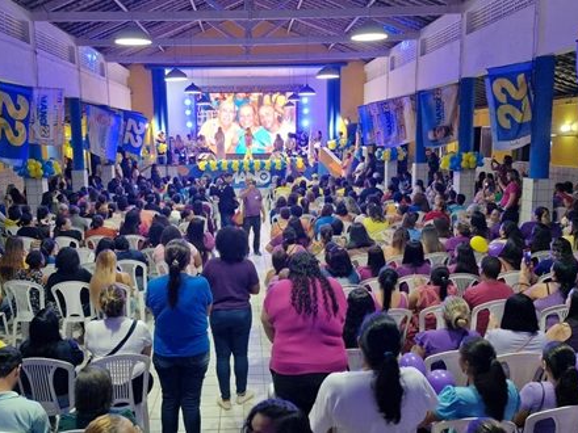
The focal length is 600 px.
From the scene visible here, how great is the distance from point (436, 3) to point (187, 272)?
980cm

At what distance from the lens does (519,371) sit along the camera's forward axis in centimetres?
368

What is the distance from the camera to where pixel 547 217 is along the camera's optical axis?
7.79m

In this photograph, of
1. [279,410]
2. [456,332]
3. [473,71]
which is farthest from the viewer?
[473,71]

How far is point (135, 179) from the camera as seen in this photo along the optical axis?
688 inches

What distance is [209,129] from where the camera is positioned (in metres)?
27.0

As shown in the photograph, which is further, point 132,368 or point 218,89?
point 218,89

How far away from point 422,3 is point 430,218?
5.69 m

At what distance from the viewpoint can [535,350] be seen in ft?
12.1

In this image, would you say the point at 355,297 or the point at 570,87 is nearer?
the point at 355,297

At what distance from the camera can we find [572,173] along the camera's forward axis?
1409 cm

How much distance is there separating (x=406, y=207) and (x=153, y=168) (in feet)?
35.4

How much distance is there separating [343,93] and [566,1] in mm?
14522

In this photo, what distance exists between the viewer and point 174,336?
3.65 meters

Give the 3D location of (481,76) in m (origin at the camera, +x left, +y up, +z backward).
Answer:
(-3.77, 2.75, -12.04)

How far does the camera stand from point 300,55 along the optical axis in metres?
18.5

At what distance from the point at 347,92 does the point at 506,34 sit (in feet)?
41.7

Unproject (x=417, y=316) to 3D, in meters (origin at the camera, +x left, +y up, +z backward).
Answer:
(-0.99, -0.78, -4.72)

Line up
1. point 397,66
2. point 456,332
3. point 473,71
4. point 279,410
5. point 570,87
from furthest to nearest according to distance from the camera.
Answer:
point 397,66 → point 570,87 → point 473,71 → point 456,332 → point 279,410

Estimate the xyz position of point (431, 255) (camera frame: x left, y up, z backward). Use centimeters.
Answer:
(-153, -42, -656)

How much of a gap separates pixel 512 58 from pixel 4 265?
804 centimetres

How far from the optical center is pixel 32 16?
11.1 m
